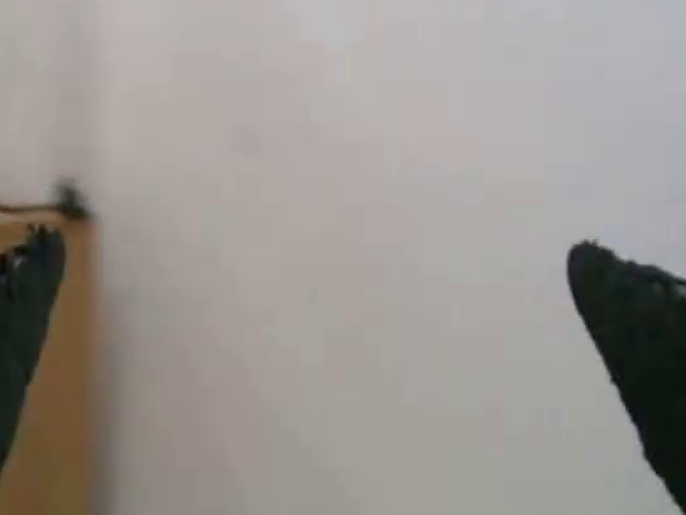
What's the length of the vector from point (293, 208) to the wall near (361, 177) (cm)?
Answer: It comes to 9.5 centimeters.
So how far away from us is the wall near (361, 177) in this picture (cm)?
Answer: Roughly 80.1 centimeters from the viewpoint.
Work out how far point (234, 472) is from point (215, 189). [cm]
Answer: Around 29.6 centimeters.
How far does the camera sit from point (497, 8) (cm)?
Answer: It's roughly 76.6 centimeters from the lens.
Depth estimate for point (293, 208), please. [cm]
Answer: It's roughly 81.7 centimeters from the lens.
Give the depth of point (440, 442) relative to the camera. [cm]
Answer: That's 79.7 centimeters.
